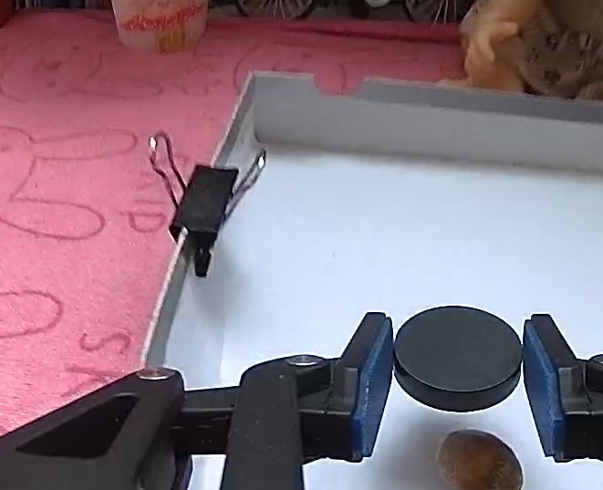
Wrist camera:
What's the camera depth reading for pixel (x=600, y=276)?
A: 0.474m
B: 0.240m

B

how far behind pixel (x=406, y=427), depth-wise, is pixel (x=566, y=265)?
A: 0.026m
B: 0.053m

B

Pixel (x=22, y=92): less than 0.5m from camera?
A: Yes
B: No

A

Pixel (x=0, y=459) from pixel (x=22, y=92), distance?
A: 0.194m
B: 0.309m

B

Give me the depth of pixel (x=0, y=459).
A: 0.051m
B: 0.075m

B

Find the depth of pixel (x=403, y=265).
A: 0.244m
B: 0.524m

A

